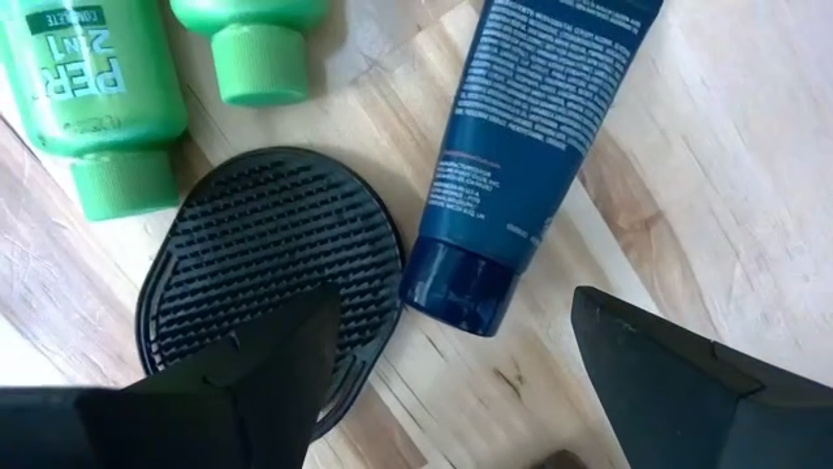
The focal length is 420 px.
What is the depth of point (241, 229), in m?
0.128
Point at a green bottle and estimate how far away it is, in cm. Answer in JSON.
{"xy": [87, 63], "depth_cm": 10.3}
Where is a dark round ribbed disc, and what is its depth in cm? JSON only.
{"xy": [281, 229], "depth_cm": 12.8}
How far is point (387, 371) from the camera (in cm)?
13.7
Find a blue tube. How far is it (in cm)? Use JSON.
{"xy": [553, 46], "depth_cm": 10.9}
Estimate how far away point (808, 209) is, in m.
0.125
